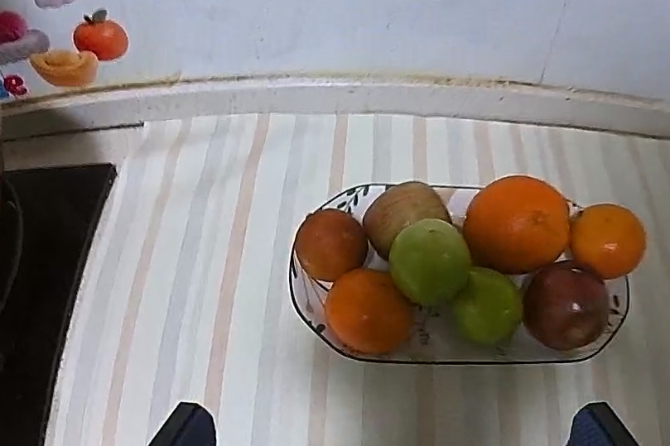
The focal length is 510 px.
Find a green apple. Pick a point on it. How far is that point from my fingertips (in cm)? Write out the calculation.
Where the fingertips would meet: at (389, 398), depth ≈ 13.1 cm
Green apple: at (430, 256), depth ≈ 33.4 cm
Forward = object depth − fingertip depth = 33.4 − 13.1 = 20.3 cm
Right of the fingertips ≈ 2.6 cm
Down from the fingertips ≈ -4.1 cm
Total distance = √(forward² + right² + down²) = √(20.3² + 2.6² + (-4.1)²) = 20.9 cm
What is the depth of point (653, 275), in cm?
43.9
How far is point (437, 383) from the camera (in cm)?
38.3
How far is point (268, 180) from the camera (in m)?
0.470
